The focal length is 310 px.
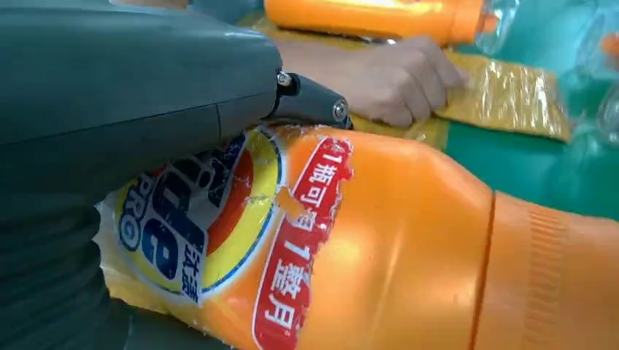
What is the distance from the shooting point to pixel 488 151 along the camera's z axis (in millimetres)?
284

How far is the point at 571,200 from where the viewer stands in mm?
242

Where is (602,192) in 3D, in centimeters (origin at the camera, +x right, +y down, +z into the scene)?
(23.0, 1.2, 24.7)

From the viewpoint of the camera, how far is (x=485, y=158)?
278 millimetres

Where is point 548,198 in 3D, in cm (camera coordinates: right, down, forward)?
(18.6, 1.7, 24.5)

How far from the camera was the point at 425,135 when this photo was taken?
298mm

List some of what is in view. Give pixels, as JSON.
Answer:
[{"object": "label", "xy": [220, 219]}]

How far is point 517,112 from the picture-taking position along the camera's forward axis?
31.1cm

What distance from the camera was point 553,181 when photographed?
257 millimetres

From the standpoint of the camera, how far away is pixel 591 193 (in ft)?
0.806

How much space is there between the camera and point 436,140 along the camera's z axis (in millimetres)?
295
